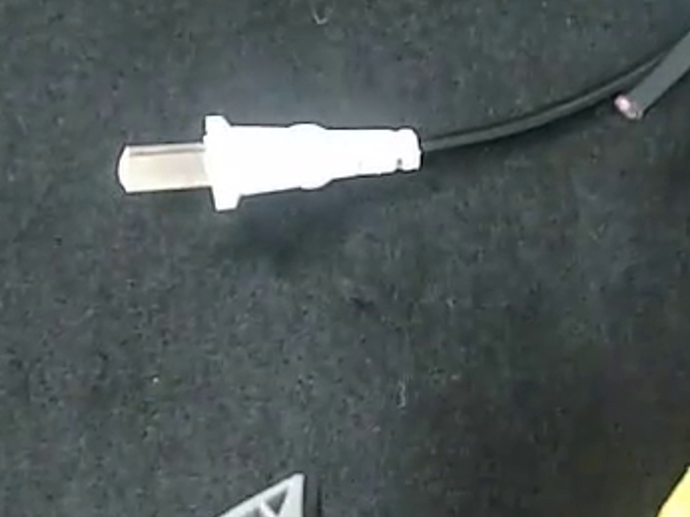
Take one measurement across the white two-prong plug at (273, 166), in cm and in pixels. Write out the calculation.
True size ≈ 4.9 cm
Opposite edges: (123, 157), (387, 174)
Apparent size = √((387 - 123)² + (174 - 157)²) = 265 px
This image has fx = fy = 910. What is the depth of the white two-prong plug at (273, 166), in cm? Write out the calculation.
Depth = focal length · true size / apparent size = 910 · 4.9 / 265 = 16.8 cm
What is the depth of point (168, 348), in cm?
17.1
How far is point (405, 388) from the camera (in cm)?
16.8
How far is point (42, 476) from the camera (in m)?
0.17
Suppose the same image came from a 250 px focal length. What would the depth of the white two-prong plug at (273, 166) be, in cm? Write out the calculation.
Depth = focal length · true size / apparent size = 250 · 4.9 / 265 = 4.6 cm
